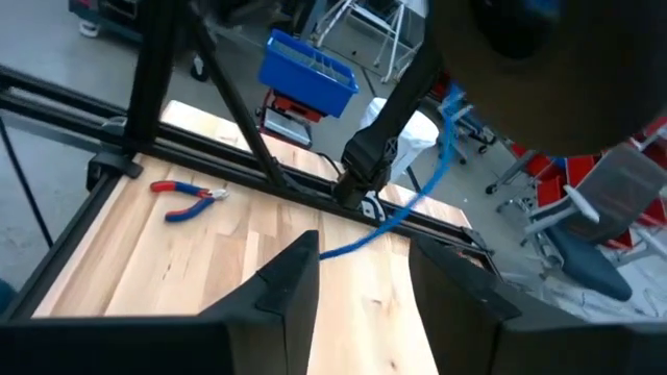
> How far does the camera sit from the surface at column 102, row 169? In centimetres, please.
45.3
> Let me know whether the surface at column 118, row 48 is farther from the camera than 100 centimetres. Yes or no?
yes
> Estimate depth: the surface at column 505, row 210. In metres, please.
3.192
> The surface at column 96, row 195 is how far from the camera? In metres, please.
0.421
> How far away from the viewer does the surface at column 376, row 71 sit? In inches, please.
184.0
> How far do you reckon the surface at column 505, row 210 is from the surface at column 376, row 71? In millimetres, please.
2587
